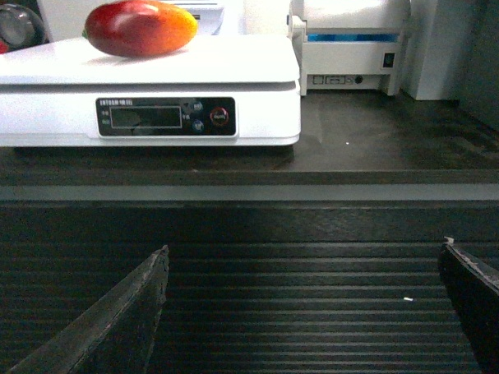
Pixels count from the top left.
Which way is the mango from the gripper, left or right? Left.
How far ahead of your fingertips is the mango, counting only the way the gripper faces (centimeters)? About 29.2 centimeters.
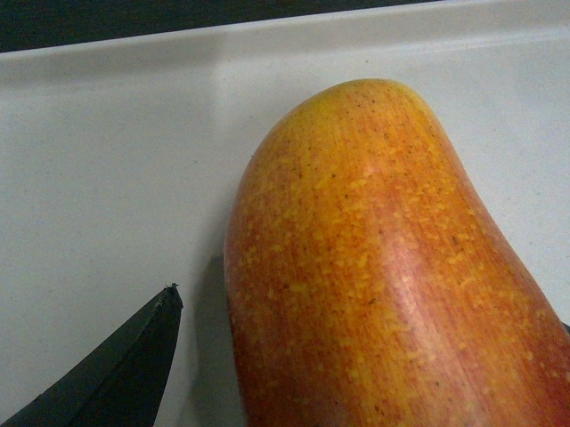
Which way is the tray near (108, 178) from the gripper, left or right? Left.
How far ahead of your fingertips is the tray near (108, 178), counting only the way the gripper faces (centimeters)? About 3.8 centimeters.
